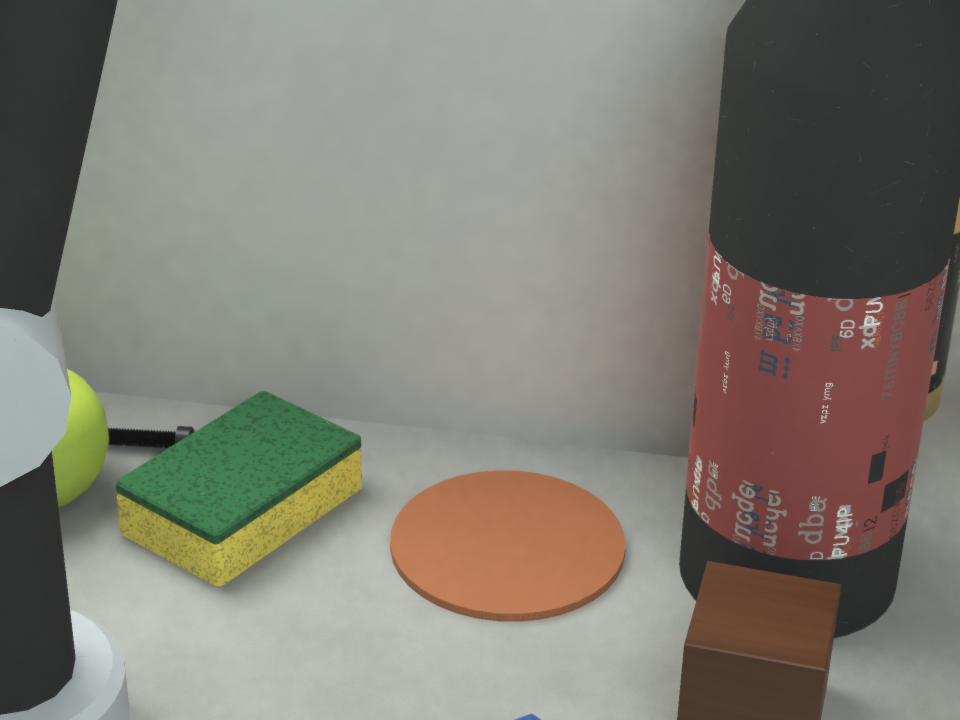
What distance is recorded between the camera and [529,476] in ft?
2.872

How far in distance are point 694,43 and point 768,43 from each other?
0.114 meters

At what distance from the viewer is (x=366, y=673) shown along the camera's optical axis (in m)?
0.772

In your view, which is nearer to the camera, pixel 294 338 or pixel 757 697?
pixel 757 697

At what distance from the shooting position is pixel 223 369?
91.4 cm

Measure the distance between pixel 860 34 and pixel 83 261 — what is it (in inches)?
15.05

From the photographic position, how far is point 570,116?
2.687 ft

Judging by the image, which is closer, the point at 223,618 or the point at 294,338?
the point at 223,618

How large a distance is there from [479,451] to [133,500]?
0.524ft

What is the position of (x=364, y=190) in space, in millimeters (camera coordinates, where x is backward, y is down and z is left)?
(-853, -71, 48)

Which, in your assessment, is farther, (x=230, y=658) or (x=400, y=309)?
(x=400, y=309)

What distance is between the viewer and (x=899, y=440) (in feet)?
2.475

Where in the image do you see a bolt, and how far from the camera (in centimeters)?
[148, 437], 88.8 centimeters

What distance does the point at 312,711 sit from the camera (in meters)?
0.754

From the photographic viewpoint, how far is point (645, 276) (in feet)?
2.795

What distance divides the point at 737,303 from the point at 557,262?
0.140 meters

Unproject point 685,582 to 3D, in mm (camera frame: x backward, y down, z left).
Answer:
(-819, 90, -83)

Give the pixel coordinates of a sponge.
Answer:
(239, 487)

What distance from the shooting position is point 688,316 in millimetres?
859
